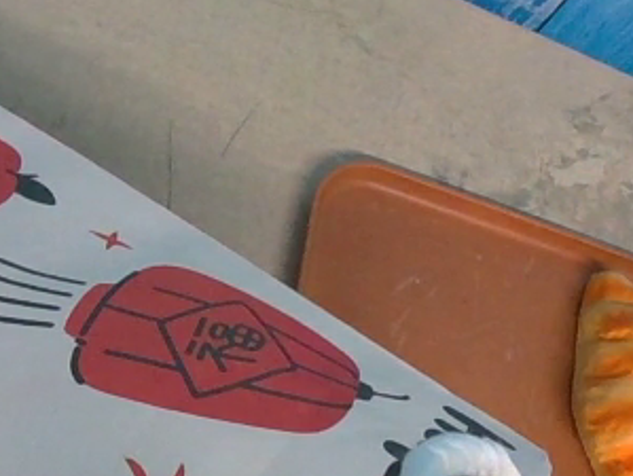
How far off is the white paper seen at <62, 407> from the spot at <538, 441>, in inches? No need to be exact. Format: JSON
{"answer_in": 11}
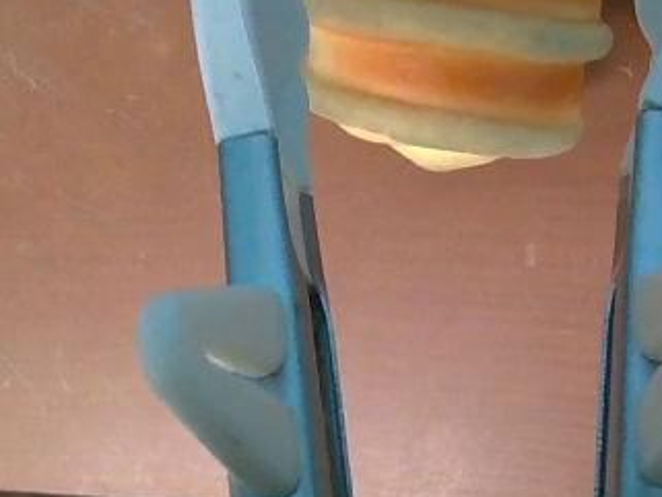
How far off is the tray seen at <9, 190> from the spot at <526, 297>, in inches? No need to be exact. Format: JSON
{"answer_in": 5}
